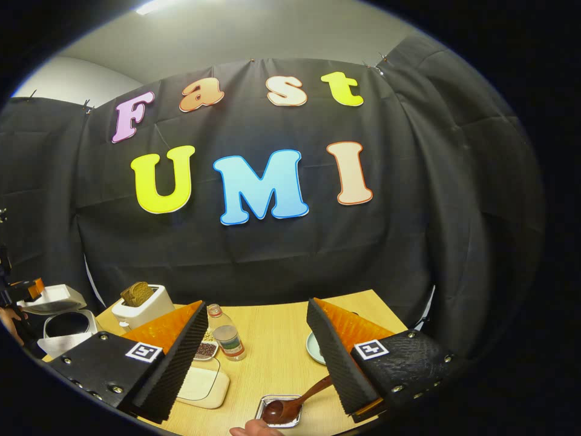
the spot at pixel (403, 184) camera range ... 0.791 meters
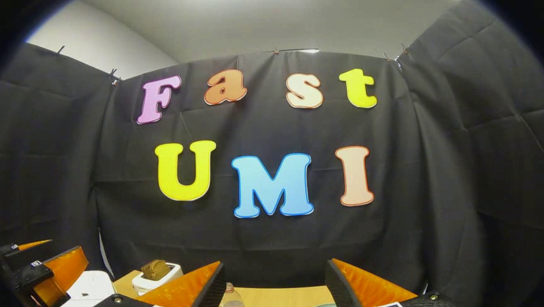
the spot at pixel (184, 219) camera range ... 0.867 meters
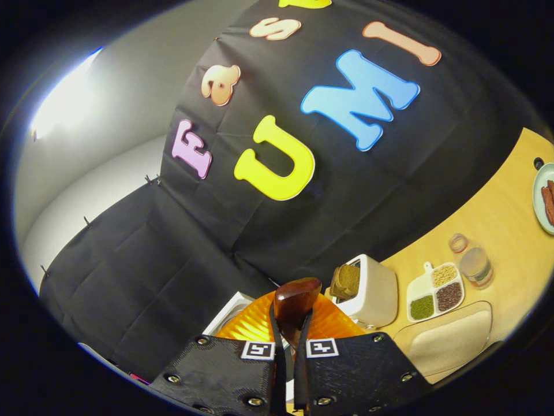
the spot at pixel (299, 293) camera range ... 0.092 meters
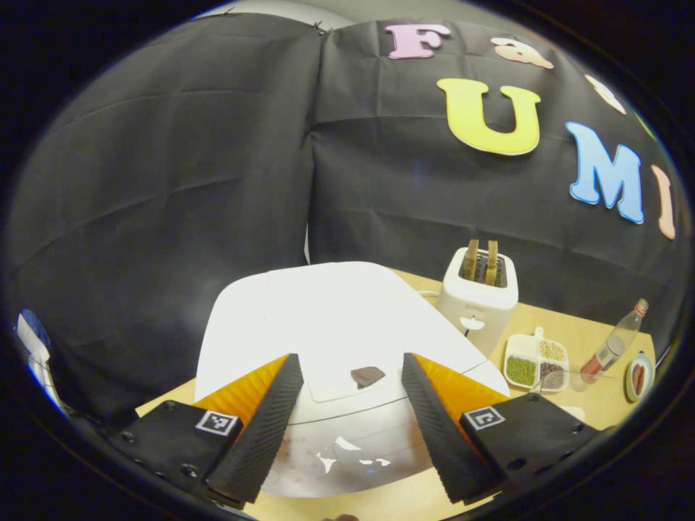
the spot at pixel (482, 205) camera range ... 0.477 meters
